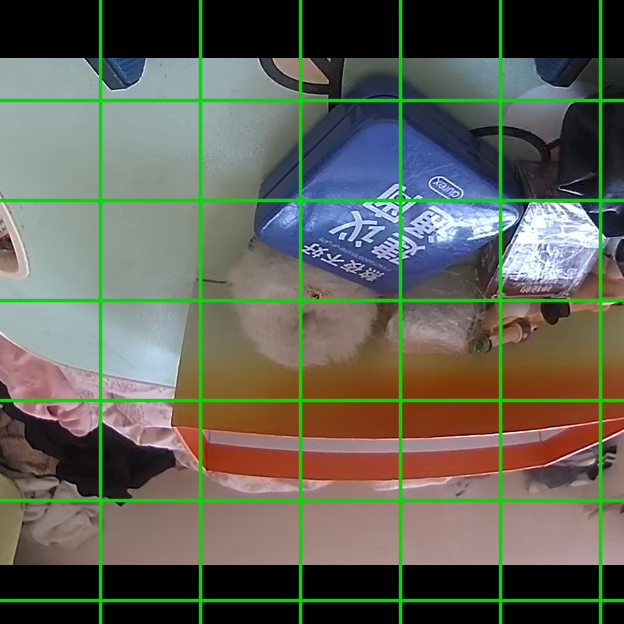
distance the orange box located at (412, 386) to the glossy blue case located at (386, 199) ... 9 cm
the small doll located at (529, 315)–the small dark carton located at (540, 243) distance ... 5 cm
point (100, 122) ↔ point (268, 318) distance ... 9 cm
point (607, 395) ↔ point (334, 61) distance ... 19 cm
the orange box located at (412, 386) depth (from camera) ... 19 cm
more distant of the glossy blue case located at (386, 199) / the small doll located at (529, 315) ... The small doll
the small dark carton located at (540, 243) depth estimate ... 14 cm
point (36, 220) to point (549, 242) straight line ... 20 cm
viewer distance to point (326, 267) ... 15 cm
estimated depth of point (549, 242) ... 14 cm
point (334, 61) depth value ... 11 cm
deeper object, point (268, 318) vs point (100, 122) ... Point (268, 318)
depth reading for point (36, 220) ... 17 cm
